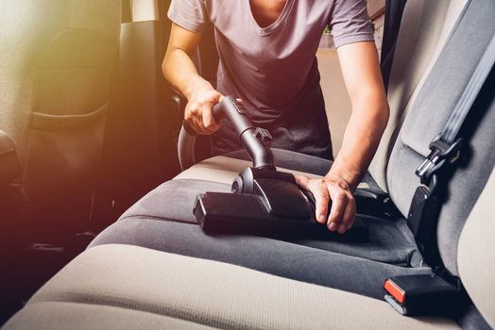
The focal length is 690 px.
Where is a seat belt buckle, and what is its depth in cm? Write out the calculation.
Pixel: (421, 295)
Edge pixels: (384, 290), (459, 300)
Apparent span = √((459 − 384)² + (300 − 290)²) = 76 px
True span ≈ 7.5 cm
Distance = focal length × true span / apparent span = 690 × 7.5 / 76 = 68.1 cm
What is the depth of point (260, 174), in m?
0.815
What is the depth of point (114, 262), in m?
0.677
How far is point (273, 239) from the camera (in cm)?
76.4
